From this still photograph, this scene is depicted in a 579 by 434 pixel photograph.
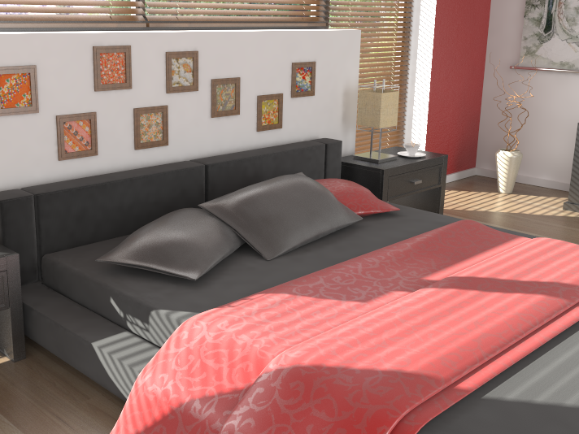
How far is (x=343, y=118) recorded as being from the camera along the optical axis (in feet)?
15.0

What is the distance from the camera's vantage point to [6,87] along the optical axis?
288 cm

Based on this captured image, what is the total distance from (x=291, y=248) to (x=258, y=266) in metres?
0.24

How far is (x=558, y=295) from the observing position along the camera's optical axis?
2.57 meters

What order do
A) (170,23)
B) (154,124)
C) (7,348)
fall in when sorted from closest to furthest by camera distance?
(7,348) → (154,124) → (170,23)

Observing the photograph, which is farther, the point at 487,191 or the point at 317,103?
the point at 487,191

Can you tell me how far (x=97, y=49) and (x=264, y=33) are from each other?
3.51 ft

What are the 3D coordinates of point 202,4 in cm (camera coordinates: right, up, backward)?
(-48, 117, -390)

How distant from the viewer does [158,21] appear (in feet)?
12.3

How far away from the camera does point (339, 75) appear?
14.6 ft

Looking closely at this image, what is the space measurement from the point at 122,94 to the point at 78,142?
32 cm

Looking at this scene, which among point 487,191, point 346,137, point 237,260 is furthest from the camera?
point 487,191

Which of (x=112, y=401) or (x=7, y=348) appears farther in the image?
(x=7, y=348)

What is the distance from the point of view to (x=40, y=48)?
296 centimetres

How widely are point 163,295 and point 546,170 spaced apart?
408 cm

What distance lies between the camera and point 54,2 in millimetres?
3251

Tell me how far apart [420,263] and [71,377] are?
1.41 metres

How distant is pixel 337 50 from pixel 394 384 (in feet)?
9.41

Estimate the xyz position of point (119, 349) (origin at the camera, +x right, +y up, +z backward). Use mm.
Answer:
(-572, -446, -2413)

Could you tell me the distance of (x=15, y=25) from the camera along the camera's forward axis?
10.2 feet

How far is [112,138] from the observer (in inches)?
131

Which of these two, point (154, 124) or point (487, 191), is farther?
point (487, 191)

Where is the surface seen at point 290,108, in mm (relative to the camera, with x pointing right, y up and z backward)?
(6, 631, -4183)
